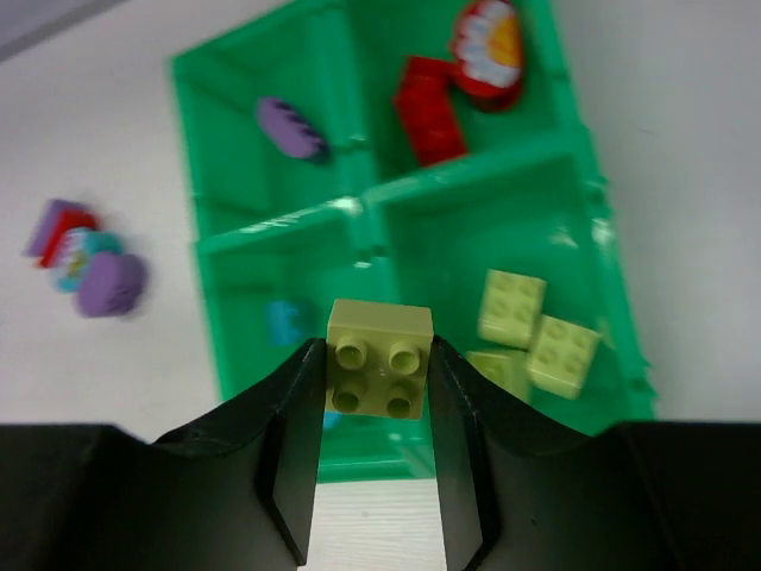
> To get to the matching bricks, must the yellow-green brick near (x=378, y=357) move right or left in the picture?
Right.
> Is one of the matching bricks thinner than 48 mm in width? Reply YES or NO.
YES.
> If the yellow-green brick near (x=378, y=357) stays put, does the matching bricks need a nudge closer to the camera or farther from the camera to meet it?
Closer.
